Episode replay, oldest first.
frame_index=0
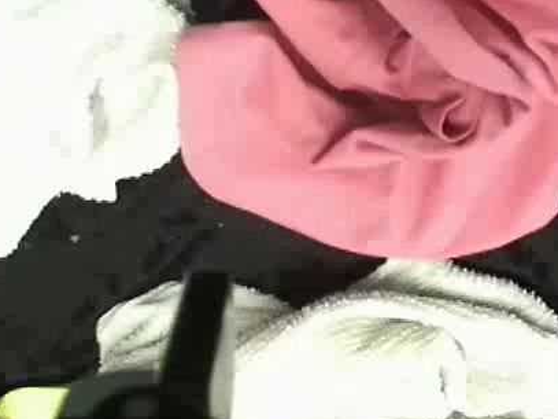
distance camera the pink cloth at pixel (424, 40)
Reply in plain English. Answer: That's 0.391 m.
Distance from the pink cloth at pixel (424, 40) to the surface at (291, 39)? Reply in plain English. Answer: Close to 0.056 m.
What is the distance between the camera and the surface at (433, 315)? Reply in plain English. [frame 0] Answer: I'd estimate 0.515 m.
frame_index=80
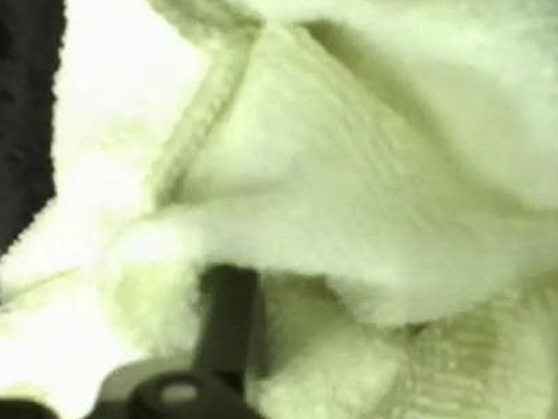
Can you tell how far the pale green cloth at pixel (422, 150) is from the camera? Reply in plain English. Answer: I'd say 0.146 m.
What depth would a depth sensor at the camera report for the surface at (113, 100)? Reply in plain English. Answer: Maybe 0.159 m.
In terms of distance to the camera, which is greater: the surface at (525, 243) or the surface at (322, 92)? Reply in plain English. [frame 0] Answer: The surface at (525, 243) is deeper.
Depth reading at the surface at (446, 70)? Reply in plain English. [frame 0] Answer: The depth is 0.395 m.
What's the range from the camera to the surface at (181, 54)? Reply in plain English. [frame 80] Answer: I'd say 0.148 m.
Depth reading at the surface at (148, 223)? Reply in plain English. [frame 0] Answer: I'd say 0.520 m.
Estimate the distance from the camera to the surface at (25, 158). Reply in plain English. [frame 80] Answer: 0.216 m or so.
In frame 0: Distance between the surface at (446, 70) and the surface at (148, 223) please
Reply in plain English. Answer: Around 0.193 m.
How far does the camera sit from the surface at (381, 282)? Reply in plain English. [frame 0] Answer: It's 0.526 m away.
